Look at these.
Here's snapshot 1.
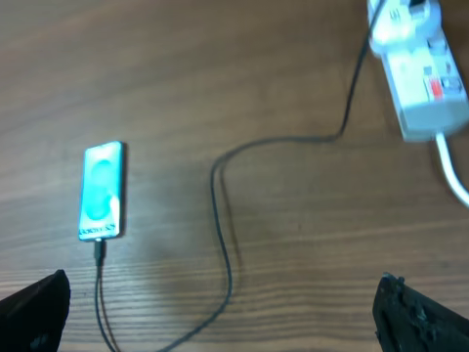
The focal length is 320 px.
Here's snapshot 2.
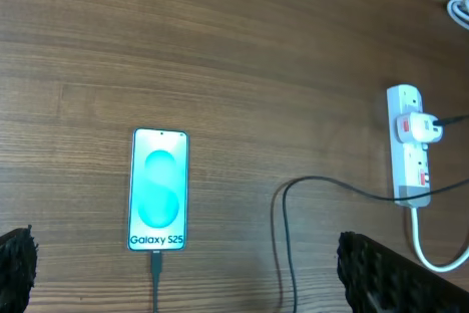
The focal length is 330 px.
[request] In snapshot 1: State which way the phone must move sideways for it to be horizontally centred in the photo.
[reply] Right.
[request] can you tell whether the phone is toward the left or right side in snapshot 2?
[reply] Left.
